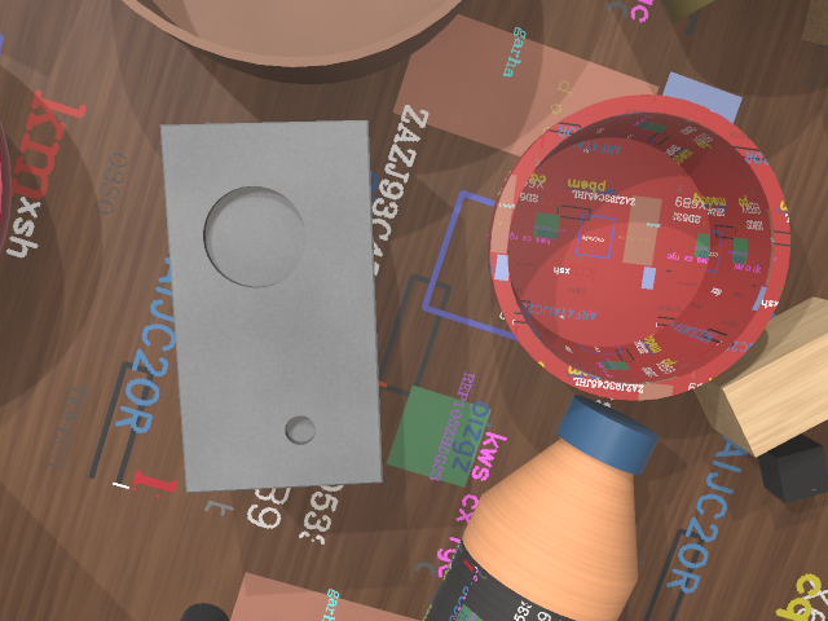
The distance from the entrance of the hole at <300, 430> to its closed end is 0.003 m.
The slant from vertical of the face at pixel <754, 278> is 4 degrees.
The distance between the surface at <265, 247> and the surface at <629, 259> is 0.127 m.
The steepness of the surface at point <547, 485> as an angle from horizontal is 55 degrees.
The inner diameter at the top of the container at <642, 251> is 0.081 m.
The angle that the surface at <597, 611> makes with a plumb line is 65 degrees.
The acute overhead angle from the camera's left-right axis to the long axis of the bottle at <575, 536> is 66 degrees.
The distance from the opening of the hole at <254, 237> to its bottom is 0.003 m.
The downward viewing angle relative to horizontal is 82 degrees.
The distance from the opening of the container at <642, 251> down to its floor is 0.038 m.
